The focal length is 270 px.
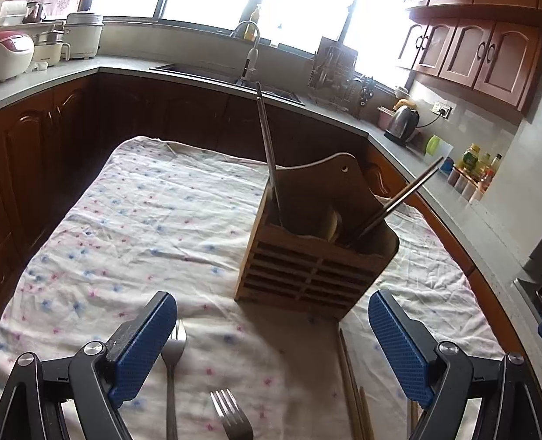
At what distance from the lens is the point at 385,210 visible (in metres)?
0.294

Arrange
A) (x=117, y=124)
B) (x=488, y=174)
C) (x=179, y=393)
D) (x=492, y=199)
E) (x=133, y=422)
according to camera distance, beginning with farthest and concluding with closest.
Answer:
(x=117, y=124)
(x=488, y=174)
(x=492, y=199)
(x=179, y=393)
(x=133, y=422)

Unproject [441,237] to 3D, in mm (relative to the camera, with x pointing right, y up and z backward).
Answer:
(511, -51, -692)

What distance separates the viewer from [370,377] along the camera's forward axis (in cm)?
26.6

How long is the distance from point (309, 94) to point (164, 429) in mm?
1746

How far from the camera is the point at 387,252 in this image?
0.870ft

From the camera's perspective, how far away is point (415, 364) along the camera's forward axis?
0.224 ft

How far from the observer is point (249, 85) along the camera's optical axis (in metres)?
1.458

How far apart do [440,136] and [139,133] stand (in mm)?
1749

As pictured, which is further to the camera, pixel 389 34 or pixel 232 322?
pixel 389 34

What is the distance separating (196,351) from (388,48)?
219.1 cm

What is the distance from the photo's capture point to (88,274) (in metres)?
0.257

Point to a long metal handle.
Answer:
[267,152]

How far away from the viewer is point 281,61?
4.983 ft

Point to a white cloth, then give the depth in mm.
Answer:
(143, 239), 331 mm

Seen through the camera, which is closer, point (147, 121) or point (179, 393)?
point (179, 393)

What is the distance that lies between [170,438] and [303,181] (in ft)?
0.927

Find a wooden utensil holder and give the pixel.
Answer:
(313, 257)

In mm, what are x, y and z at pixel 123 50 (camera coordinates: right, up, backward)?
(-1015, 1168, -1387)

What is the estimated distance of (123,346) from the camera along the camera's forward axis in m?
0.070
